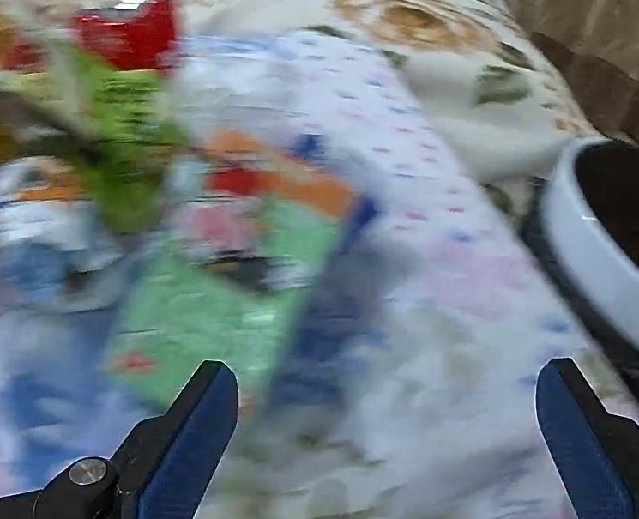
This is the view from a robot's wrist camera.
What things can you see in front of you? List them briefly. Colourful packets, patterned fabric, a white-rimmed round object with a dark inside, gripper fingers
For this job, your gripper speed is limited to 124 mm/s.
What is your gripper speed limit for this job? 124 mm/s
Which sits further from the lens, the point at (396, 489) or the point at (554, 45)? the point at (554, 45)
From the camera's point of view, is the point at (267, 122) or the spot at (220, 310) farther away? the point at (267, 122)
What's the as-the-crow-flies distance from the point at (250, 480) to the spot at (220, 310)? 5.7 centimeters
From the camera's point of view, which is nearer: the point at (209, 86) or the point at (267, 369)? the point at (267, 369)
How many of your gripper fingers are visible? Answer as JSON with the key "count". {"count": 2}
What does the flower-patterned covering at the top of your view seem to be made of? It seems to be made of soft fabric.
